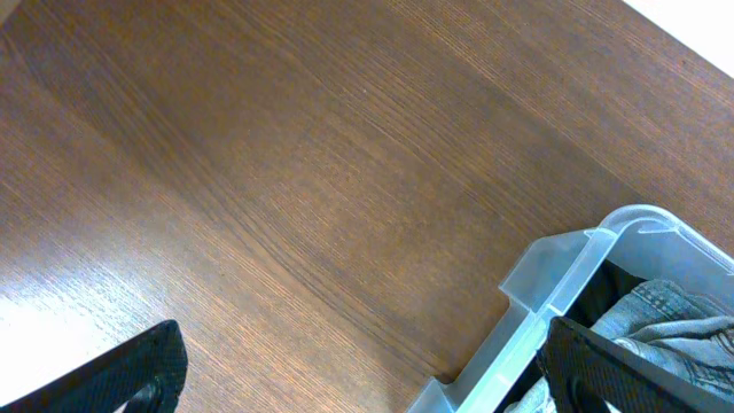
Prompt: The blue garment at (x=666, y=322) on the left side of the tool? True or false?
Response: False.

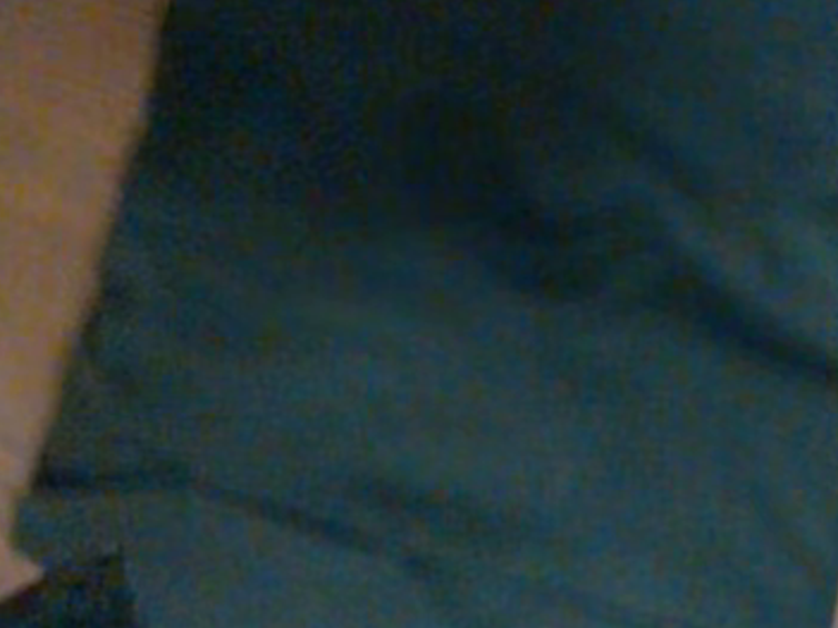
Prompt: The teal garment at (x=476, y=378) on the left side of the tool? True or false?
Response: True.

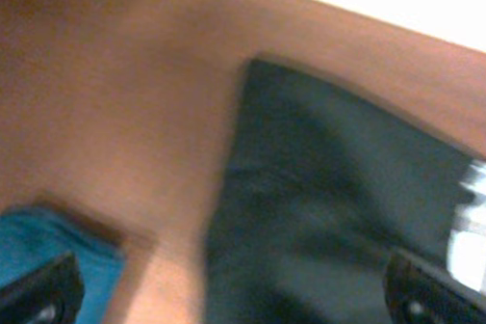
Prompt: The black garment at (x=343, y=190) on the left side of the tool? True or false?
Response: False.

